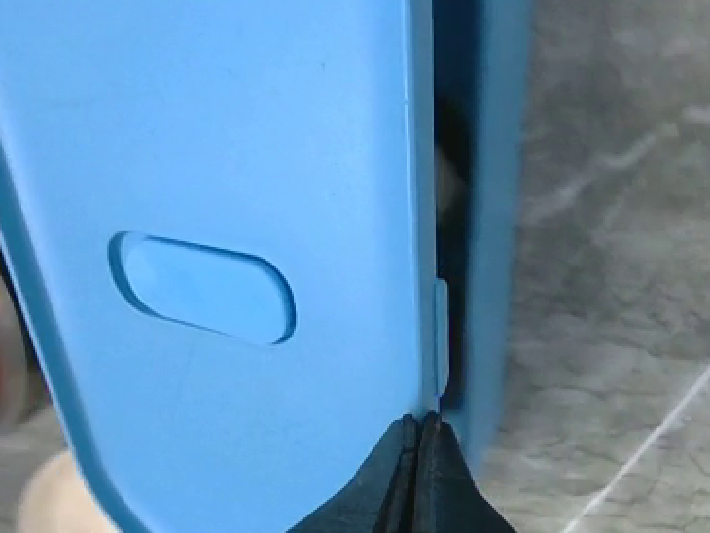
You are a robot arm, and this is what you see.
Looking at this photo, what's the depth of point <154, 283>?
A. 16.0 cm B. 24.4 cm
A
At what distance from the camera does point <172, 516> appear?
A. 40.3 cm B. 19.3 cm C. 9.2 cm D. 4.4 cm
B
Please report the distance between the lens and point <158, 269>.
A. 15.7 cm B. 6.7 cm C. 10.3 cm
A
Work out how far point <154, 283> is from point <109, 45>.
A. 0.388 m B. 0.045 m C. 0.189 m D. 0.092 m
B
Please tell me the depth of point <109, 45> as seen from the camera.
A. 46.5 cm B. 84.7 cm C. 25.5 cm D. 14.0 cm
D
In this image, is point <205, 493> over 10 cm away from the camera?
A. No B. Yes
B
